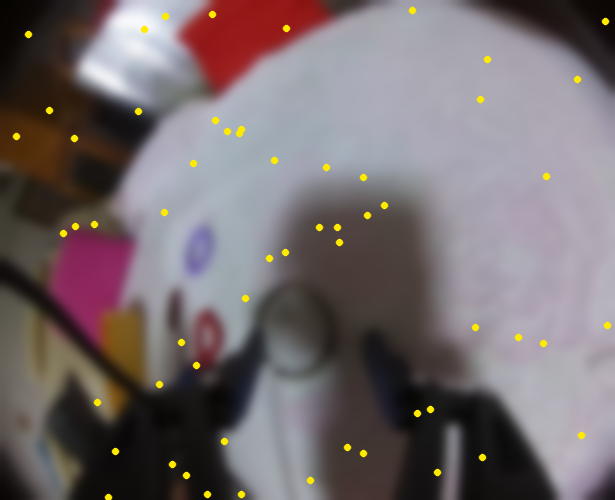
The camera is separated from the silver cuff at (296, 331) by 15.3 cm.
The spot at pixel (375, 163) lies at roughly 14.8 cm from the camera.
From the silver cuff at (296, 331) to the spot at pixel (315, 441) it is 7.8 cm.
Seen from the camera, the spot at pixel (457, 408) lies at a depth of 6.2 cm.
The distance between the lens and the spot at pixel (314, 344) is 14.3 cm.
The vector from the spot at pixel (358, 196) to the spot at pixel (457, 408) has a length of 13.4 cm.
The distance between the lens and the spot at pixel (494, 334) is 8.9 cm.
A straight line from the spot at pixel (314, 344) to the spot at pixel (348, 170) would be 12.2 cm long.
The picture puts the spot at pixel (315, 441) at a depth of 12.6 cm.
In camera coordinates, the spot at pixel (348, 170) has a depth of 15.8 cm.
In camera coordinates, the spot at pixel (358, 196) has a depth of 15.0 cm.
